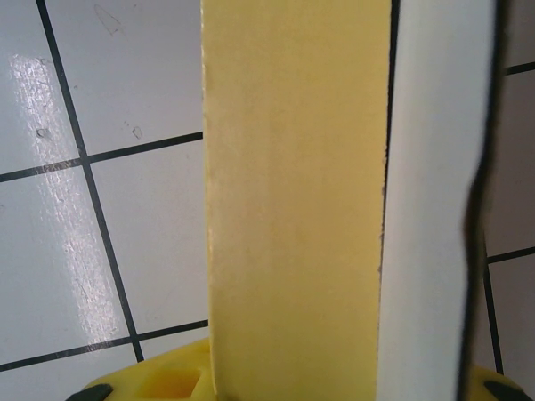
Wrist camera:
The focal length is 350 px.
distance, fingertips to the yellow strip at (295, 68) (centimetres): 7
